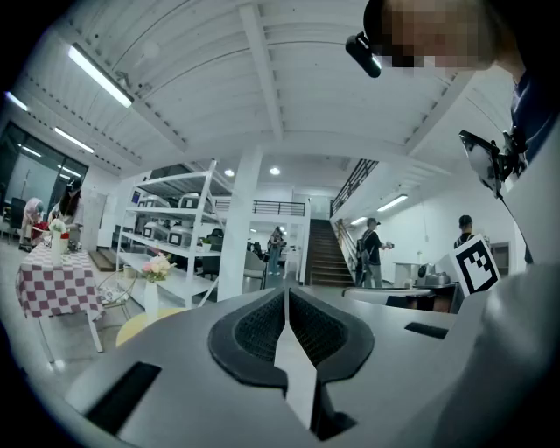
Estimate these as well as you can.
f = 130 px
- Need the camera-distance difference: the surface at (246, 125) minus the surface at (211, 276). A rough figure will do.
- about -0.7 m
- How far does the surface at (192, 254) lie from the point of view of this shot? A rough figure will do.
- about 1.1 m
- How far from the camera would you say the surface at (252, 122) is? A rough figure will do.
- about 1.7 m
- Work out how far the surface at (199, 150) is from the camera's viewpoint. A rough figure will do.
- about 2.0 m
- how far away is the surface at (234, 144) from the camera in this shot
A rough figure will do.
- about 1.9 m
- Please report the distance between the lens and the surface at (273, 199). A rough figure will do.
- about 7.8 m
